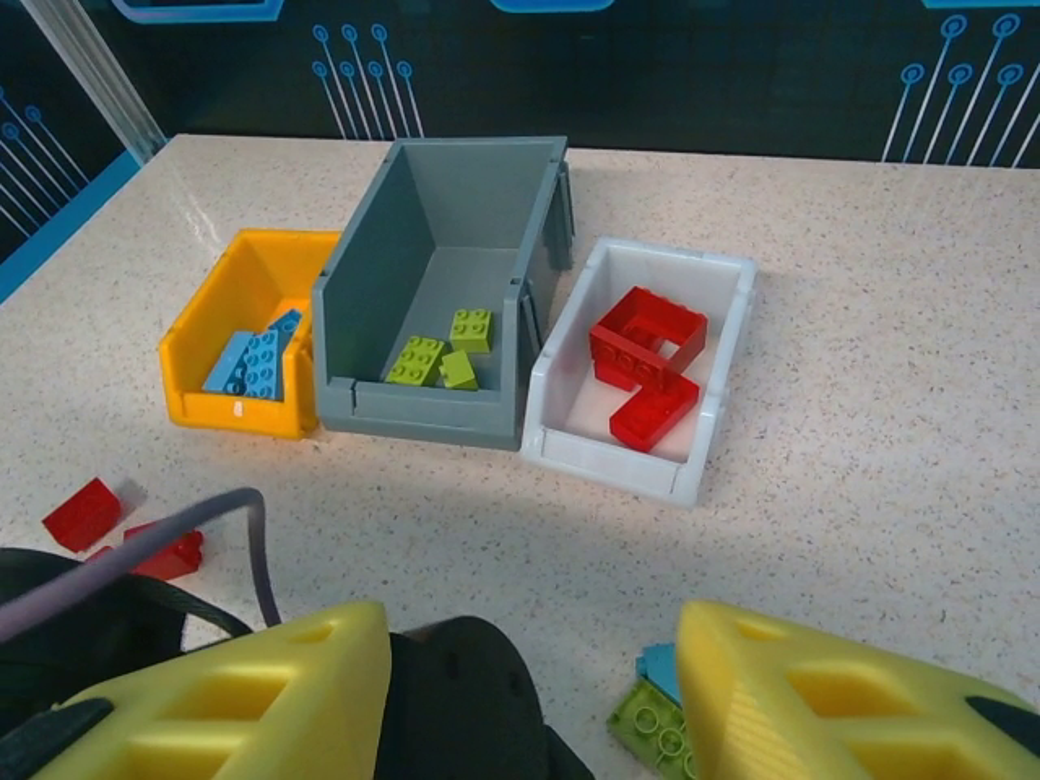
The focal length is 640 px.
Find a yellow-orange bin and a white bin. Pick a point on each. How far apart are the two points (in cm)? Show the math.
Yellow-orange bin: at (246, 416), depth ≈ 49.0 cm
White bin: at (611, 463), depth ≈ 41.6 cm
Gap across the image ≈ 27.3 cm
Depth gap = 49.0 − 41.6 = 7.4 cm
Total distance = √(gap across the image² + depth gap²) = √(27.3² + 7.4²) = 28.3 cm
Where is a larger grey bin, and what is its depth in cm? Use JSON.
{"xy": [423, 415], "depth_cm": 45.0}
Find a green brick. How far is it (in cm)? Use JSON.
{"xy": [654, 715], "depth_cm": 34.2}
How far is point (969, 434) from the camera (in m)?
0.435
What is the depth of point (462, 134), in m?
0.743
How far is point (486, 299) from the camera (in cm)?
57.7
